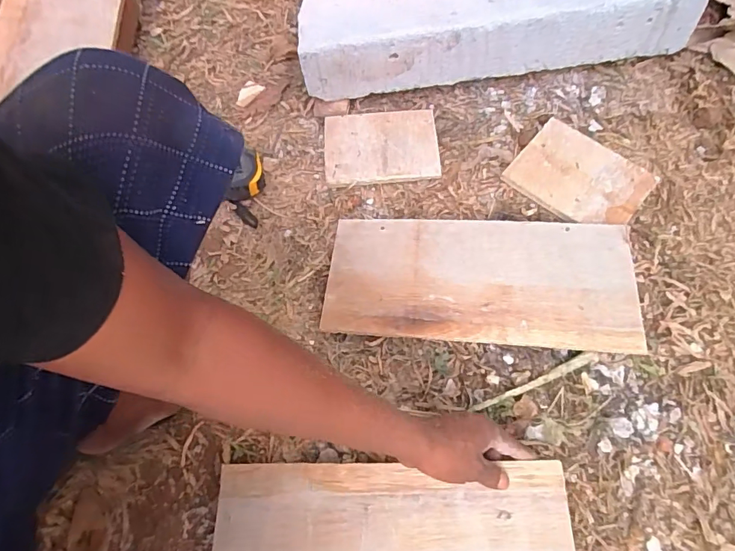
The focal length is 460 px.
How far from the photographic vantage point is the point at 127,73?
0.28 m

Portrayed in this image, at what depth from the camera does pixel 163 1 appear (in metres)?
1.00

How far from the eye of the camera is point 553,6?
691 mm

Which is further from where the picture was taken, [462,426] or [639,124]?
[639,124]

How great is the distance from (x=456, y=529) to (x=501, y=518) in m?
0.05

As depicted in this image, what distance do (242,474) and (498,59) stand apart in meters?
0.70

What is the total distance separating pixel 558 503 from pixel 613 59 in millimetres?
689

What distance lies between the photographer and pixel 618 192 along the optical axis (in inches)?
26.64

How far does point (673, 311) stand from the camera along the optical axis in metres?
0.60

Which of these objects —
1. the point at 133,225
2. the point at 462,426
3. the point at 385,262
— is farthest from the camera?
the point at 385,262

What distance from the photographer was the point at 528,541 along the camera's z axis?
45.9 centimetres

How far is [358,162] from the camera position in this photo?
2.441 feet

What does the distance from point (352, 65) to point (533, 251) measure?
400 millimetres

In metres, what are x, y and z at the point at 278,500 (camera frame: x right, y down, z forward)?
(-0.101, 0.254, 0.519)

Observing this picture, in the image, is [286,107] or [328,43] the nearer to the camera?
[328,43]

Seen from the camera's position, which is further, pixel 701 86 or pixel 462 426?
pixel 701 86

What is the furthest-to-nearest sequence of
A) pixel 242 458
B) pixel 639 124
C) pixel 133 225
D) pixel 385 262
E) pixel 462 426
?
pixel 639 124 → pixel 385 262 → pixel 242 458 → pixel 462 426 → pixel 133 225

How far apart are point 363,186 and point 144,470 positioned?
49.8cm

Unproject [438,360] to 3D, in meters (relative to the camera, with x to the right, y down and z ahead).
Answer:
(0.092, 0.109, 0.595)

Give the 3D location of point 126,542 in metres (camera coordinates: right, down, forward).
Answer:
(-0.290, 0.322, 0.553)

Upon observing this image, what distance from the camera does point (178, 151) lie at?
28.9 centimetres

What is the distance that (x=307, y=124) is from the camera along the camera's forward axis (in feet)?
2.62

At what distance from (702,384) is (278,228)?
0.60m
